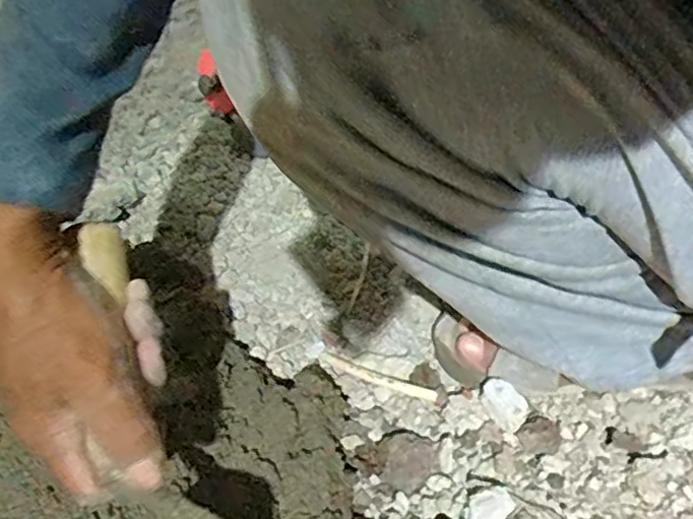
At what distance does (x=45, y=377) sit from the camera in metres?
0.283

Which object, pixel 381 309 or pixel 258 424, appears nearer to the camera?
pixel 258 424

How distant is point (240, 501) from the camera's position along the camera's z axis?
1.348 feet

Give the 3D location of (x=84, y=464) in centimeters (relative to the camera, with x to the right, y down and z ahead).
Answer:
(-12.7, 10.0, 30.4)

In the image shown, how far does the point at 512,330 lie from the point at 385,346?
0.174 metres

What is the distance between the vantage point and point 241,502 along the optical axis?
16.16 inches

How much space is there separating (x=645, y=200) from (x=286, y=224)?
0.446 m

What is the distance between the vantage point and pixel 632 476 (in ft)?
1.450

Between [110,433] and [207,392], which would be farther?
[207,392]

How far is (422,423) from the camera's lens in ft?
1.576

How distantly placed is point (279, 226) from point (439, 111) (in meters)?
0.458

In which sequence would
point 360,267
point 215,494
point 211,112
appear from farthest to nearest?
point 211,112 → point 360,267 → point 215,494

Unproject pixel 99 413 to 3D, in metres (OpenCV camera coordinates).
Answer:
(-0.114, 0.071, 0.288)

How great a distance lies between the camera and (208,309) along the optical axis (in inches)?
21.68

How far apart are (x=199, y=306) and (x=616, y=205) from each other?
0.370 meters

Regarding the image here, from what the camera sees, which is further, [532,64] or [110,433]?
[110,433]

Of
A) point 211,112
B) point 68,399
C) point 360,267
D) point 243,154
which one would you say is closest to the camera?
point 68,399

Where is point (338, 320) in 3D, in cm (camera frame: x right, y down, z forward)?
(-0.7, 5.6, 57.5)

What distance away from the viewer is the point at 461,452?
0.460 m

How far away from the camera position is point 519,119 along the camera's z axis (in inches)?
9.00

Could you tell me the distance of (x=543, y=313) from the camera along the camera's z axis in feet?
1.265

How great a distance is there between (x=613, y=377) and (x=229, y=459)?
0.267 meters
